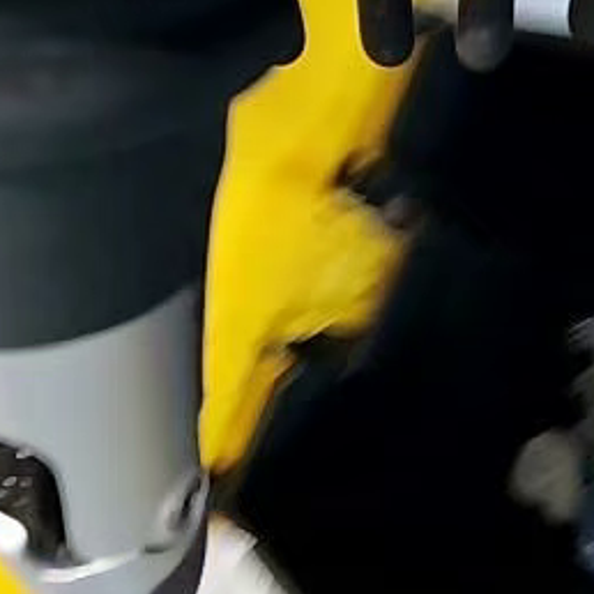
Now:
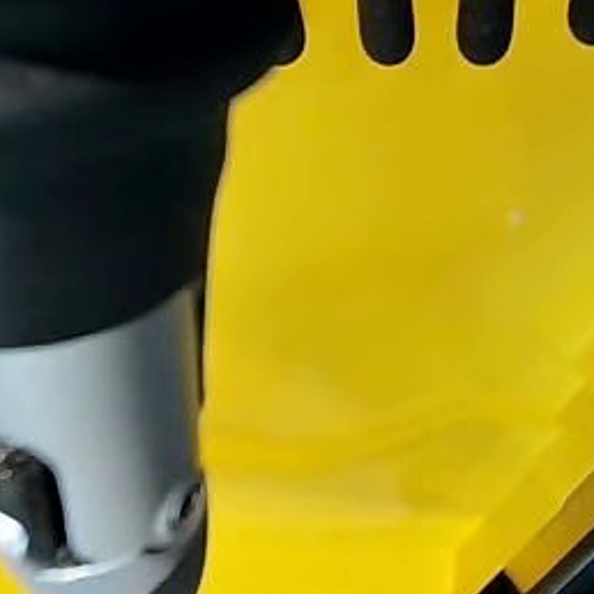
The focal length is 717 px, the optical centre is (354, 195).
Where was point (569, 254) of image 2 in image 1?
hidden
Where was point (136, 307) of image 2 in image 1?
on the gripper
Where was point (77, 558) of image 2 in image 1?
on the gripper
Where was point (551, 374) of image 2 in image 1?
hidden
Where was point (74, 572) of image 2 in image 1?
on the gripper
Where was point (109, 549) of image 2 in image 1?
on the gripper
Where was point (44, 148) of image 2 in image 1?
on the gripper
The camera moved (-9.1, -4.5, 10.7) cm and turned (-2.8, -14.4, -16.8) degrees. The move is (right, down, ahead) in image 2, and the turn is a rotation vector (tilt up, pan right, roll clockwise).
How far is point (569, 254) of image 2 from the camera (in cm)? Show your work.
Match in image 1: hidden, so can't triangulate
Estimated depth ≈ 25.0 cm
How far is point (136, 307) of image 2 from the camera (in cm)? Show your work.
Match in image 1: it moves with the camera, so can't triangulate
Estimated depth ≈ 7.3 cm
